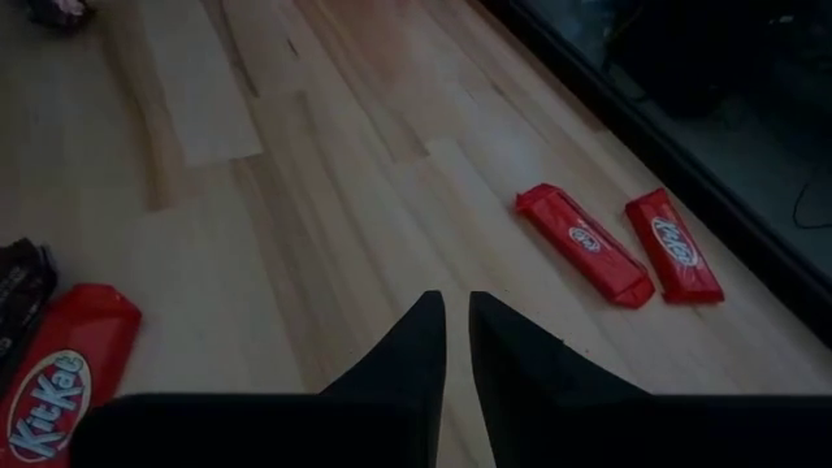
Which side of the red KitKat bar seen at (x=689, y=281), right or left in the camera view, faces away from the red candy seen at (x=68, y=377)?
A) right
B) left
A) right
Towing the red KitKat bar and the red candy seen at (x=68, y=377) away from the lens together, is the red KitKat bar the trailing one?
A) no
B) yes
A) no
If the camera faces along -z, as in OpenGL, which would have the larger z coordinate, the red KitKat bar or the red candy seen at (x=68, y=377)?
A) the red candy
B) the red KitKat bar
A) the red candy
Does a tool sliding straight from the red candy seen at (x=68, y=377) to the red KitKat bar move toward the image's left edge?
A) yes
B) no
B) no
